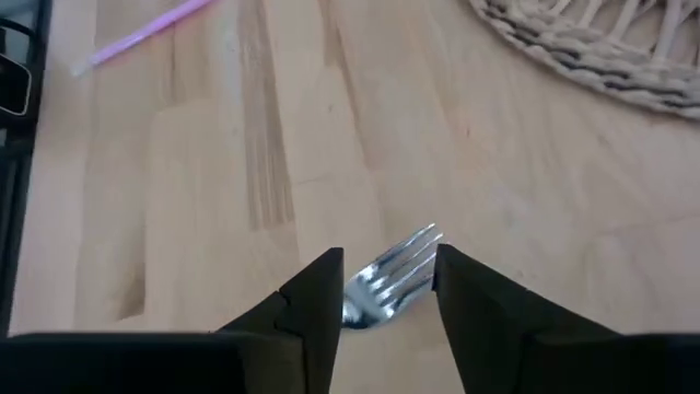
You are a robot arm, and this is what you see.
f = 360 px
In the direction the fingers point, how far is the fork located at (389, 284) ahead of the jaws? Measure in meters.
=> Roughly 0.053 m ahead of the tips.
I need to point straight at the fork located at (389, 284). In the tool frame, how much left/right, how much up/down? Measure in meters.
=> The gripper should go 0.008 m right and 0.044 m down.
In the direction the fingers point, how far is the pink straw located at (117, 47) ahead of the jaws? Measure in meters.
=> Roughly 0.192 m ahead of the tips.
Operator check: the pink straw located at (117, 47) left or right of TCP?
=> My answer: left.
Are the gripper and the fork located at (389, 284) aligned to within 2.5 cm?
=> no
